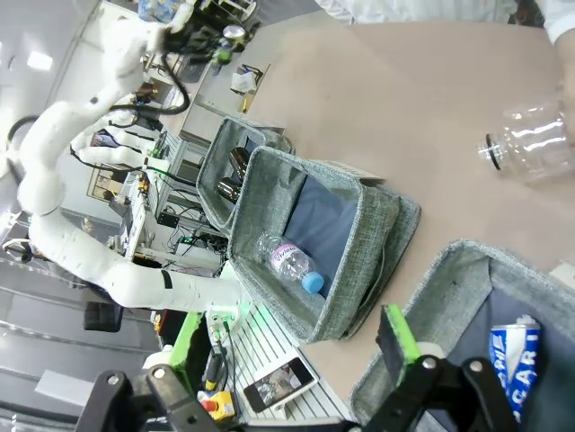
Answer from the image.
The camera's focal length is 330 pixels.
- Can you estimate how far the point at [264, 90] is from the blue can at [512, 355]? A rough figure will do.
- ~88cm
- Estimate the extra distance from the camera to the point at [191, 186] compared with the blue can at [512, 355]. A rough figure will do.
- ~201cm
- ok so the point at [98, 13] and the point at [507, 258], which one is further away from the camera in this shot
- the point at [98, 13]
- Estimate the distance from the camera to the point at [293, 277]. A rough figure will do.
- ~51cm
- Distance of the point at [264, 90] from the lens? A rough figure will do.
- ~89cm
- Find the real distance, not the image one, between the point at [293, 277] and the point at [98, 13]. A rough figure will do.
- ~521cm
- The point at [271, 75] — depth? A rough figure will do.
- ~88cm
